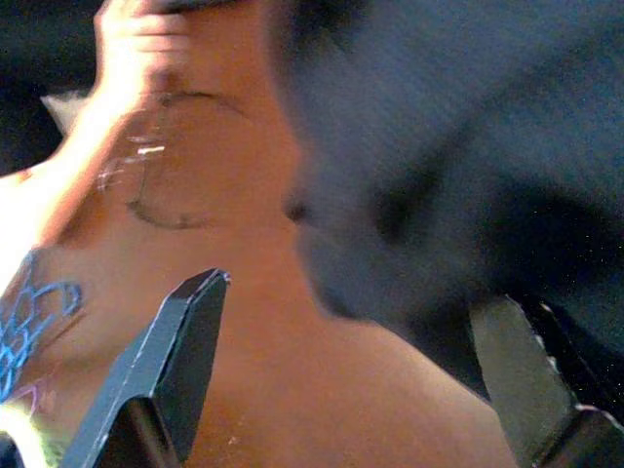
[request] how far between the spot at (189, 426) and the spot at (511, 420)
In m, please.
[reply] 0.065 m
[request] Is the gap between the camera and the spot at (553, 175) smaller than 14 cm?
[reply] yes
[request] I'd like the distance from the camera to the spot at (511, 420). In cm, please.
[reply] 8.1 cm
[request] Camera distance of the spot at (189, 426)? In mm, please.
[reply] 79 mm
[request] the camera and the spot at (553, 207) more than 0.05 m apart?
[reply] yes
